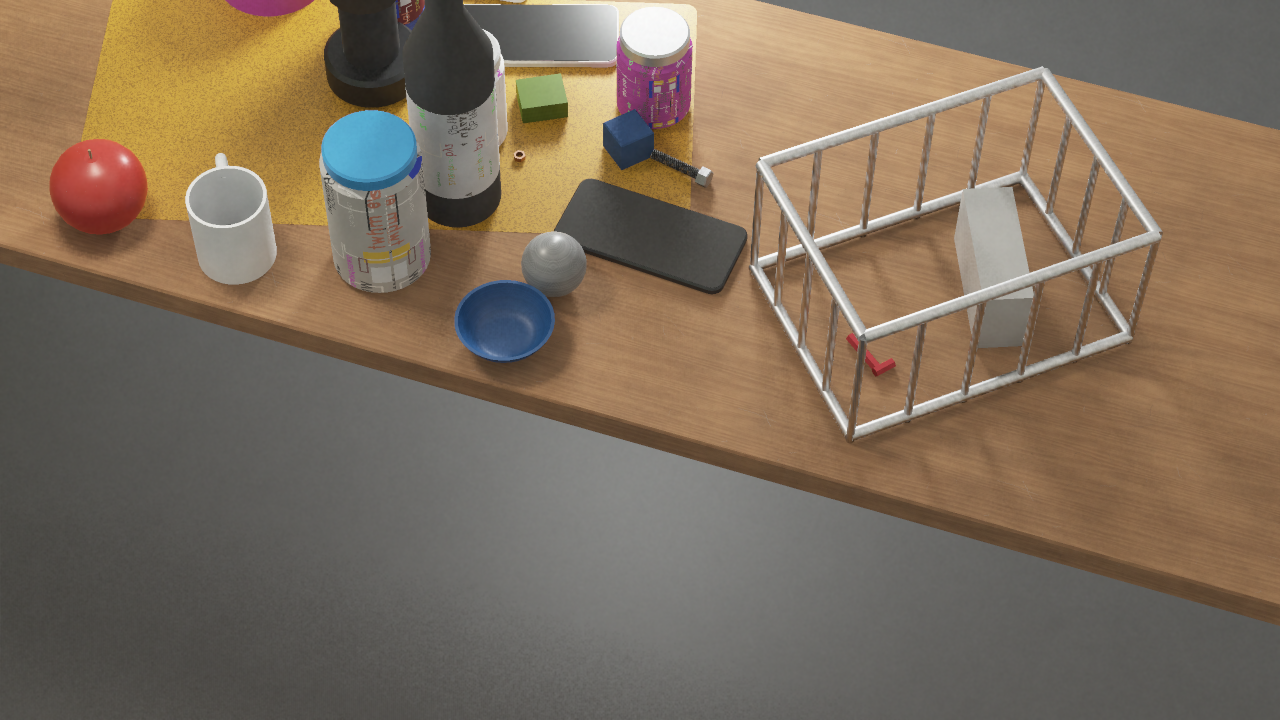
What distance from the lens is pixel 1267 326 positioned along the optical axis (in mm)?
2165

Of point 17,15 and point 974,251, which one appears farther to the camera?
point 17,15

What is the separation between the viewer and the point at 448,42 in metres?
2.051

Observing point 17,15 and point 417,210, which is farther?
point 17,15

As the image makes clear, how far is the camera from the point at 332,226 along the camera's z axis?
6.980 feet

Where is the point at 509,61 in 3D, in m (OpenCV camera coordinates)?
(-0.122, -0.278, 2.329)

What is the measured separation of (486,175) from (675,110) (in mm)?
200

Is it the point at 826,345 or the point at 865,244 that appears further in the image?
the point at 865,244

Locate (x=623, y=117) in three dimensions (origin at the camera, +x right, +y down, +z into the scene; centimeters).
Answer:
(-1.5, -21.9, 225.5)

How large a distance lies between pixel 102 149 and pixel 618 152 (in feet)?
1.489

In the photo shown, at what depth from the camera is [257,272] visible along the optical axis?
2.181 metres

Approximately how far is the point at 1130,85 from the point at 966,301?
125.2 centimetres

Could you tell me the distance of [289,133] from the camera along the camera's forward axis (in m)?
2.285

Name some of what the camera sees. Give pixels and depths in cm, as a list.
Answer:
- ball (554, 264): 213.5 cm

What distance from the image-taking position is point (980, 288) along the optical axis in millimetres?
2104

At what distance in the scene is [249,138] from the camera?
2281 mm

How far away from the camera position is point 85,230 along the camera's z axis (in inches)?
85.95

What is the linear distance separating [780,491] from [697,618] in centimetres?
18.9
